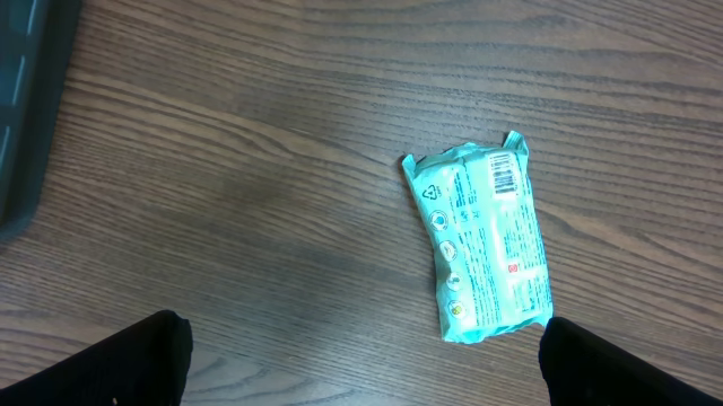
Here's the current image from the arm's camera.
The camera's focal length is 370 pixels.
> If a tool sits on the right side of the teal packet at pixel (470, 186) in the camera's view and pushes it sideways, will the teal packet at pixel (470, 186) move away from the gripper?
no
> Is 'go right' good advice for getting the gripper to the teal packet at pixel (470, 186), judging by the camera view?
yes
